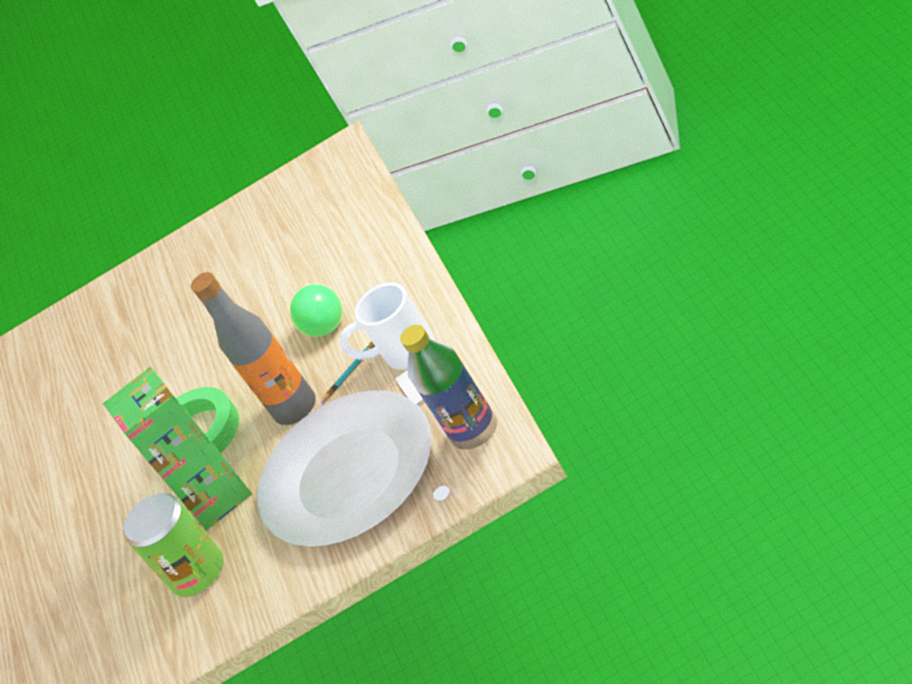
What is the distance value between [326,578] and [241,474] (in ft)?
0.76

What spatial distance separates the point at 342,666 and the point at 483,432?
0.98 m

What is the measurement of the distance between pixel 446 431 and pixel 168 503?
32.3cm

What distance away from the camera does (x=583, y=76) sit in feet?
11.04

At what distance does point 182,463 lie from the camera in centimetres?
218.5

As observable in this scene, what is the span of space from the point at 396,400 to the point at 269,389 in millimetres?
157

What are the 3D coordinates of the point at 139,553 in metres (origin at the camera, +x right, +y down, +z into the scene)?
(-0.357, 0.238, 2.134)

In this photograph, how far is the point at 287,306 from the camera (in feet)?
8.10

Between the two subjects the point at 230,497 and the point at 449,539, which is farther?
the point at 230,497

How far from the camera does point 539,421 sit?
125.30 inches

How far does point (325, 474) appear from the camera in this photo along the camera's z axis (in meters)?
2.22

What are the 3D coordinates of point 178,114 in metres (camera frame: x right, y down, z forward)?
(-0.631, -0.517, 4.304)

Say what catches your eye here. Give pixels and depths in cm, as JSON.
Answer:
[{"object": "ball", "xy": [315, 310], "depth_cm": 235.0}, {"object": "plate", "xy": [344, 468], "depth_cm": 221.5}]

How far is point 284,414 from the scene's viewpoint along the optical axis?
2.30 metres

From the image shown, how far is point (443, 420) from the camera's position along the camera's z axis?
2125mm

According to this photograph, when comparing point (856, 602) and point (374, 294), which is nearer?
point (374, 294)

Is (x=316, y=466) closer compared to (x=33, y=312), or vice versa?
(x=316, y=466)

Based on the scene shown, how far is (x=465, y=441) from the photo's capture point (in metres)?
2.15
